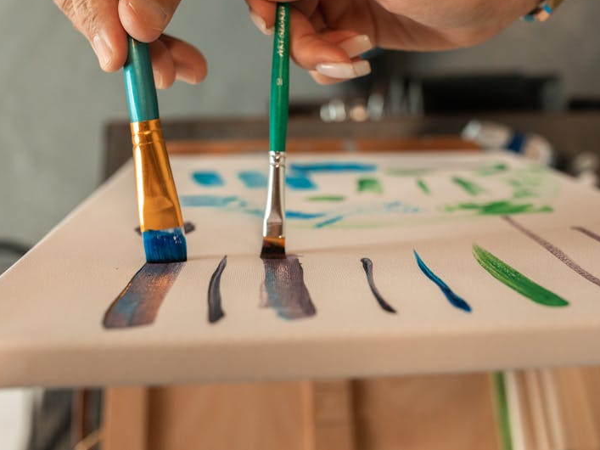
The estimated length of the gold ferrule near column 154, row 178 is 4 centimeters.
